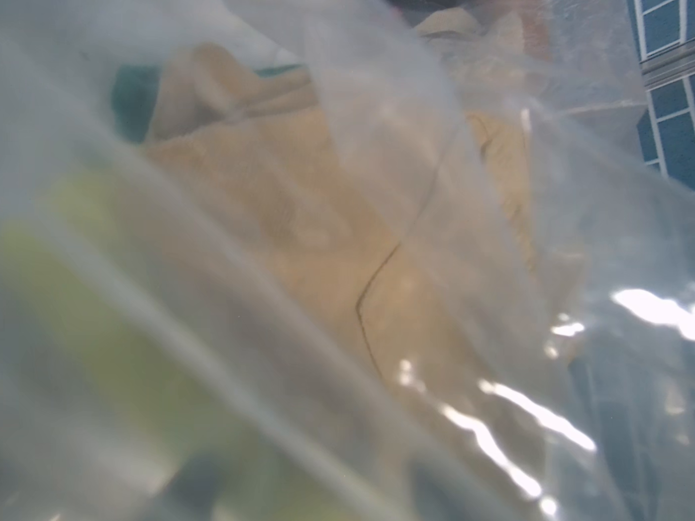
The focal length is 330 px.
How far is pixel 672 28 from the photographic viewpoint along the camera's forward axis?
548 millimetres

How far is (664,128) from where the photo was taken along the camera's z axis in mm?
602

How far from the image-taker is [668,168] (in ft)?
1.94

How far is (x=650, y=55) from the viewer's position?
594mm

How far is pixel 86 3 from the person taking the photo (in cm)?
12.0

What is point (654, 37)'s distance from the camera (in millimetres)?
564
